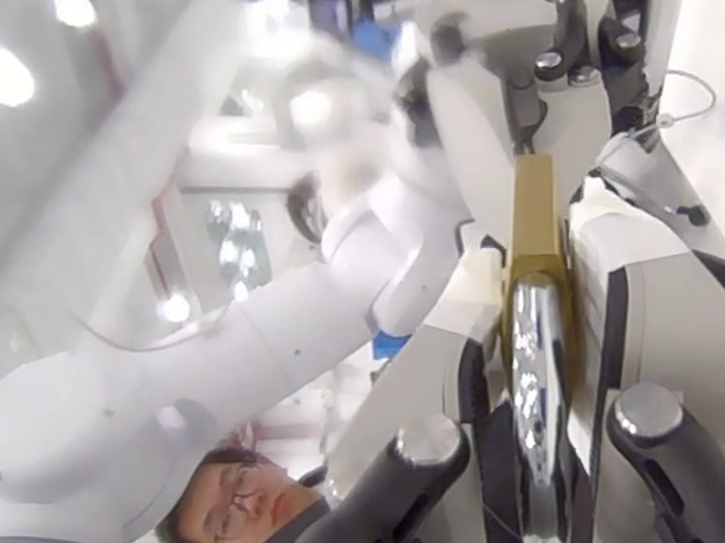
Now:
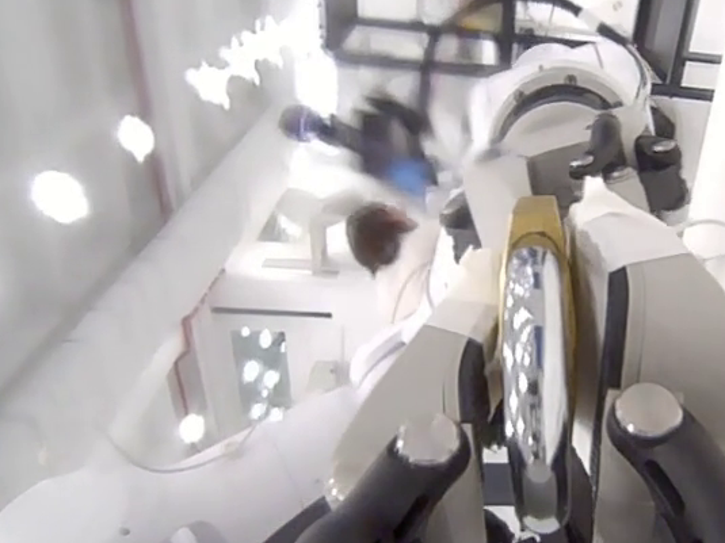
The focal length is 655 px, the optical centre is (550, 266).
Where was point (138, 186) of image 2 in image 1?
[84, 61]
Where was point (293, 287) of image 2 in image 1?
[261, 163]
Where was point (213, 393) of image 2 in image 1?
[192, 274]
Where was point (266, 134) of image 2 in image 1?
out of view
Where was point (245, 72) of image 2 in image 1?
out of view
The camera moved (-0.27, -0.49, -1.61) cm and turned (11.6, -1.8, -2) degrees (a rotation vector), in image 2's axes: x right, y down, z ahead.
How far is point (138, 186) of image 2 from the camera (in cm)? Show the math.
In image 1: (84, 61)
Lens distortion: too large to triangulate
Depth by eye: about 458.2 cm
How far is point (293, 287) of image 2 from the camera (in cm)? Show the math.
In image 1: (261, 163)
Lens distortion: small
With the camera's turn undone = (261, 163) rotated by (-11.6, 1.8, 2) degrees = (290, 288)
Parallax in x = 290 - 293 = -3 px, too small to triangulate
Depth by eye: about 525.0 cm
